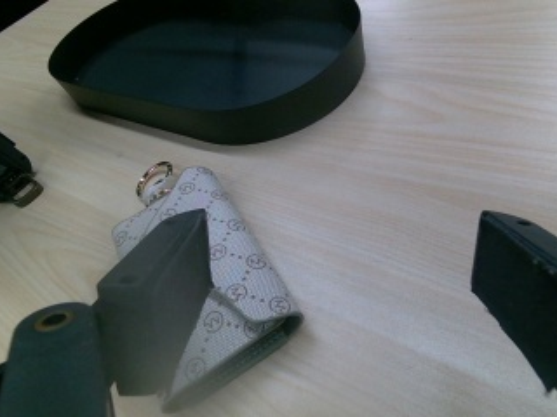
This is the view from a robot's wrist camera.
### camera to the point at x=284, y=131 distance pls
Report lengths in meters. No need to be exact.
0.24 m

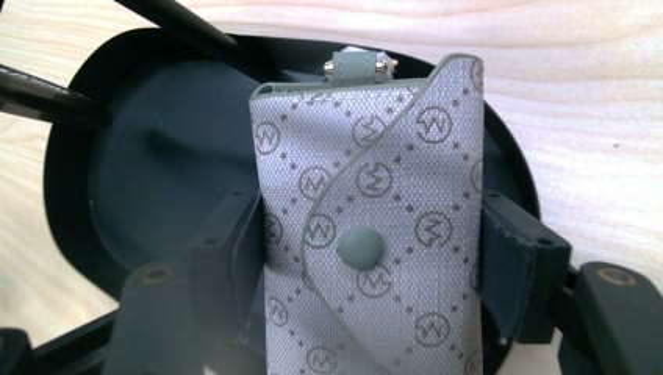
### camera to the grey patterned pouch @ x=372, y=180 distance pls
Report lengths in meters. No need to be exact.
0.08 m

